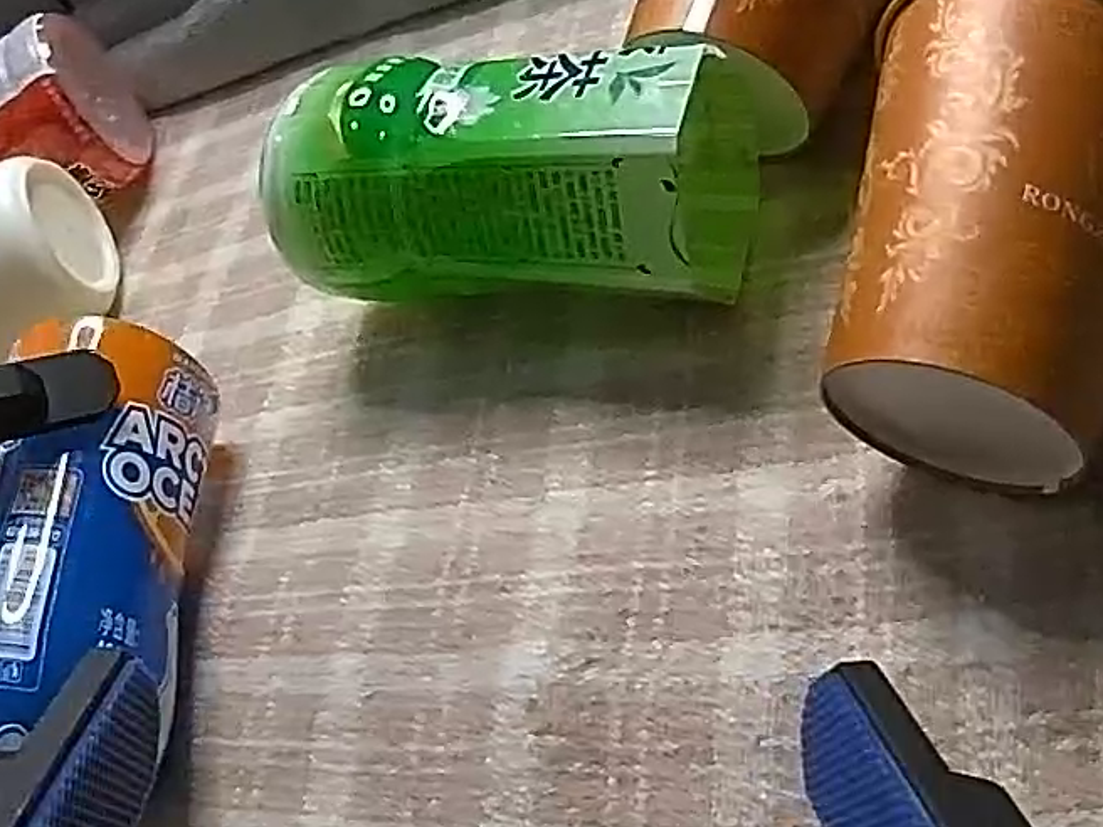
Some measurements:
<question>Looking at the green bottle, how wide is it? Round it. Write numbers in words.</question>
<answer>five centimetres</answer>
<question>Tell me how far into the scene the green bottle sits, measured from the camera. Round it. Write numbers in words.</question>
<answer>twenty-two centimetres</answer>
